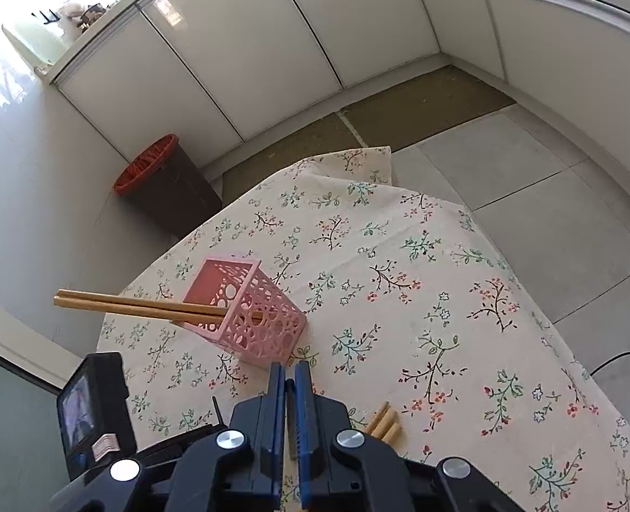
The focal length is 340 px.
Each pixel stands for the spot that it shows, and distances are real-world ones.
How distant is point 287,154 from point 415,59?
605 millimetres

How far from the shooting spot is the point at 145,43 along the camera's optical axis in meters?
0.826

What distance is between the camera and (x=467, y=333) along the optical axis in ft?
0.876

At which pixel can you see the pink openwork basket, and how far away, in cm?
(252,312), 28.9 cm

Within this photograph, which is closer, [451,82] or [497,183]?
[497,183]

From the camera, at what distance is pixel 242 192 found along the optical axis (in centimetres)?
111.9

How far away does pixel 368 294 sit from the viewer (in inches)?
13.33

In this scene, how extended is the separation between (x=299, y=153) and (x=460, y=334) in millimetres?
953

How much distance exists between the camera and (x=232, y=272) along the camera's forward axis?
0.323 metres

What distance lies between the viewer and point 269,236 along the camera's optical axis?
18.13 inches

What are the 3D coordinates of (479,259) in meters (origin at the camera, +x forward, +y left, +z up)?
(0.308, -0.164, 0.000)

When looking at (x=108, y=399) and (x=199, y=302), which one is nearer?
(x=108, y=399)

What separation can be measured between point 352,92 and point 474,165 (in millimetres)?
589

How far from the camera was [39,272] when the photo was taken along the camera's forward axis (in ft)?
1.909

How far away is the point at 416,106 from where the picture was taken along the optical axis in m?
0.999

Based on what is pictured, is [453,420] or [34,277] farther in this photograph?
[34,277]

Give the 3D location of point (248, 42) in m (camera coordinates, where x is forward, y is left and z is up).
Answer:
(0.918, 0.195, 0.695)

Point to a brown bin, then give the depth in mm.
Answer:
(169, 181), 931 mm

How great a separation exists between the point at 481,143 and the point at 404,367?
0.733 m
